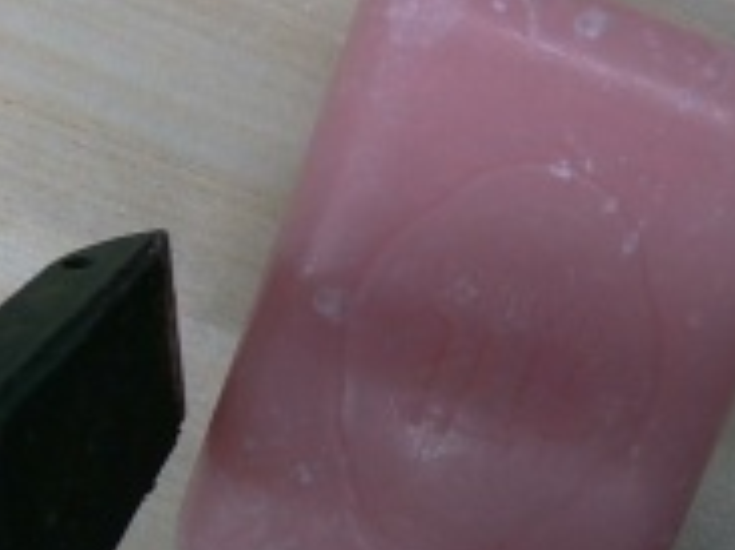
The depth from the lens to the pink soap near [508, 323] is 87 mm.
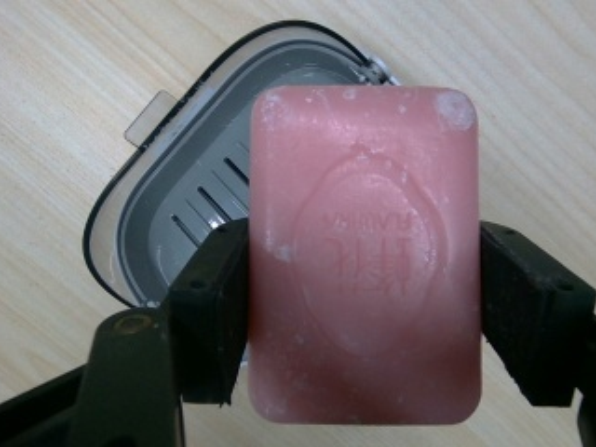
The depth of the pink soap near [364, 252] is 83 mm.
